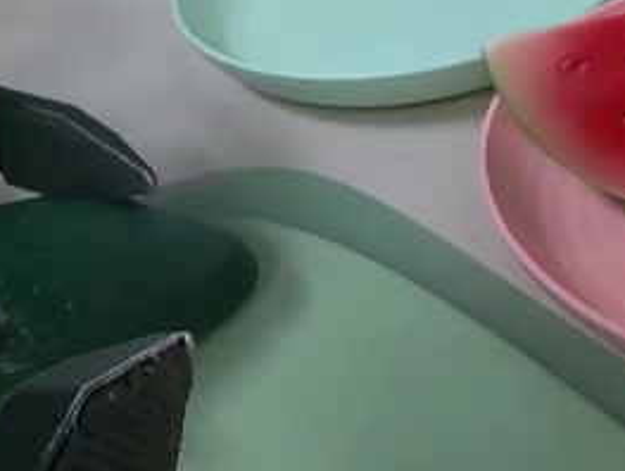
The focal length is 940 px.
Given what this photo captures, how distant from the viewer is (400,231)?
29.2 cm

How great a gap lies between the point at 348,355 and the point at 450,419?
0.122 ft

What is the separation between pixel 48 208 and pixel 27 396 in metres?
0.187

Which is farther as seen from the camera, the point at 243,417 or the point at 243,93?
the point at 243,93

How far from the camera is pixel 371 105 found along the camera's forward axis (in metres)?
0.339

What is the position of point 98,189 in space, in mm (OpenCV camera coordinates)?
(-59, -13, 274)

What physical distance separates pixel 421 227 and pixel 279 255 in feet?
0.148

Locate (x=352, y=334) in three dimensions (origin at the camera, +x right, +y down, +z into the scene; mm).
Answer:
(12, 28, 264)

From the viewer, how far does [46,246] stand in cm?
24.8

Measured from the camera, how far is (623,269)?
0.841 feet

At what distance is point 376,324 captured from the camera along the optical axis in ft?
0.866

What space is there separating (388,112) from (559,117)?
0.100 m

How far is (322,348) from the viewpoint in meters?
0.263

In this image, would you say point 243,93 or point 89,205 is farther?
point 243,93

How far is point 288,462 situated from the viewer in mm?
237

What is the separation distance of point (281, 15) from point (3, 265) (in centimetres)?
21.3

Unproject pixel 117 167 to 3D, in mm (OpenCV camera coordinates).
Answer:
(-53, -18, 269)

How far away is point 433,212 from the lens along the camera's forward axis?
0.296m

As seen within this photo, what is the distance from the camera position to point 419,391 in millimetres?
244

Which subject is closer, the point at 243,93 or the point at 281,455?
the point at 281,455

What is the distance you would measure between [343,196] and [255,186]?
0.110 feet
